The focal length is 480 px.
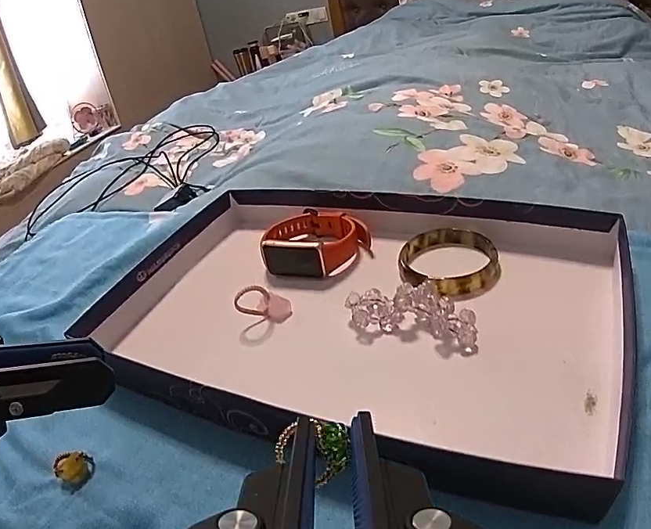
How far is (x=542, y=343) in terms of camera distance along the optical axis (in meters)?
0.221

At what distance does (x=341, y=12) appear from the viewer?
219.3 centimetres

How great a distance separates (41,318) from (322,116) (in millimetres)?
550

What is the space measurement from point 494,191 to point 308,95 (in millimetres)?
642

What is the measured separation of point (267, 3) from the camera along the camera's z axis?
7.981 ft

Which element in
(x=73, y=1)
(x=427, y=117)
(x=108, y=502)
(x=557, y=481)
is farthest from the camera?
(x=73, y=1)

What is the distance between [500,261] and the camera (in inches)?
11.17

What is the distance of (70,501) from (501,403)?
21.4 cm

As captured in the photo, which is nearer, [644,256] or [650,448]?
[650,448]

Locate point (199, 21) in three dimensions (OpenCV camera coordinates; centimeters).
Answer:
(-77.7, -153.7, 267.1)

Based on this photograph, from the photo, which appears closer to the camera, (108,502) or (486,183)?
(108,502)

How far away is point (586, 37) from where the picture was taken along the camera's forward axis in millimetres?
1284

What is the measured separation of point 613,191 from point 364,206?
0.321m

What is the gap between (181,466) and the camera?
0.203 metres

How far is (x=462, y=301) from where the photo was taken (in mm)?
259

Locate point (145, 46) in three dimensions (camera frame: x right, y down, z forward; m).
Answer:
(-1.001, -1.249, 2.384)

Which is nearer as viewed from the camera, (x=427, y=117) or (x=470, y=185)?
(x=470, y=185)

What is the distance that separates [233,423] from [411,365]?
90 millimetres

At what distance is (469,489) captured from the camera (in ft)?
0.519

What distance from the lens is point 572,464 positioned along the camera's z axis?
0.533 ft

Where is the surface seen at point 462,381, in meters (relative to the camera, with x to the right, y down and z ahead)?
(0.064, 0.054, 0.213)

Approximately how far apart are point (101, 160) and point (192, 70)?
1.924 meters

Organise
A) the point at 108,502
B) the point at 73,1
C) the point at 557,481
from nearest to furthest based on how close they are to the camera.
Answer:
the point at 557,481 → the point at 108,502 → the point at 73,1
